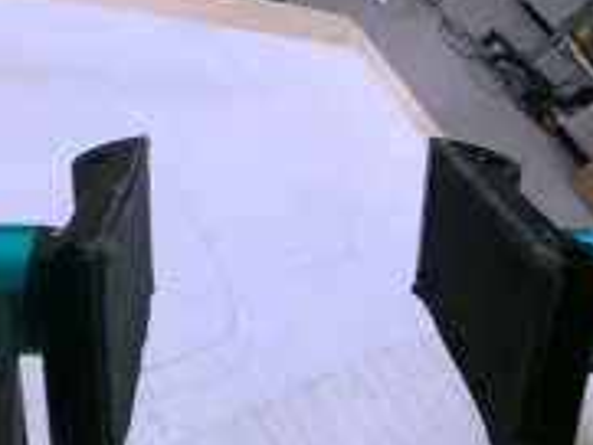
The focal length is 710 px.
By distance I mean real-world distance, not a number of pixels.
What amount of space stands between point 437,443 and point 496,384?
333mm

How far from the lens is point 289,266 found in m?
0.402

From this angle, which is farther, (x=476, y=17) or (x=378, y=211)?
(x=476, y=17)

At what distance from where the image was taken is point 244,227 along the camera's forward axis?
1.293 ft

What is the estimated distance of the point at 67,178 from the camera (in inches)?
12.76

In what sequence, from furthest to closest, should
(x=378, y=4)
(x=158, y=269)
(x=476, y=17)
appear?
1. (x=476, y=17)
2. (x=378, y=4)
3. (x=158, y=269)

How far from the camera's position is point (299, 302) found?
1.274ft

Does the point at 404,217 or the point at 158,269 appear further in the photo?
the point at 404,217

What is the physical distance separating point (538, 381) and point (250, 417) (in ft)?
0.836

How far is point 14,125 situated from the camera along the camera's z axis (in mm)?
321

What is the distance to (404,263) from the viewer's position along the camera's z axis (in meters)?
0.491

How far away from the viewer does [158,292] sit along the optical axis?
0.323 m

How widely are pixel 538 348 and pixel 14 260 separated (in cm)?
5.5

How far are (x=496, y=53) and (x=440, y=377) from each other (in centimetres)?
331.9

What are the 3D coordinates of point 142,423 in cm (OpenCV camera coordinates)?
(-6.0, 7.8, 27.7)

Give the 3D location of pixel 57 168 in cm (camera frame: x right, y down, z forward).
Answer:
(-11.3, -2.5, 32.4)

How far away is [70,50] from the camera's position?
0.383 metres

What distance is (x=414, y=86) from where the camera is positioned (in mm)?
2640

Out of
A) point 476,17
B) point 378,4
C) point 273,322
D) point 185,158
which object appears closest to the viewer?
point 273,322

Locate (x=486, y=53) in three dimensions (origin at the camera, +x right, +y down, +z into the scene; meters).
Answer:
(0.901, -0.813, 3.463)

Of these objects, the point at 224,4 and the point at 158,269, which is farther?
the point at 224,4

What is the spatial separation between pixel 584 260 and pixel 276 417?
0.889 ft

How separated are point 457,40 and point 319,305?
3168 mm
